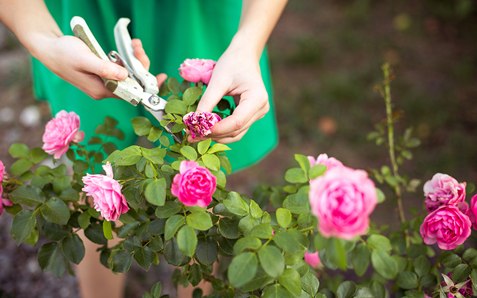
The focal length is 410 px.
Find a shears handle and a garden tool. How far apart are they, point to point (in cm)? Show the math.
Shears handle: pixel (111, 85), depth: about 52.6 cm
Garden tool: pixel (136, 71), depth: about 56.4 cm
Gap in the image plane: about 3.3 cm
Depth gap = 56.4 - 52.6 = 3.8 cm
Distance = sqrt(gap in the image plane^2 + depth gap^2) = sqrt(3.3^2 + 3.8^2) = 5.0 cm
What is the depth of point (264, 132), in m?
0.78
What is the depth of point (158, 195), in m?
0.39
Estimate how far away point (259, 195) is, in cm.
56.9
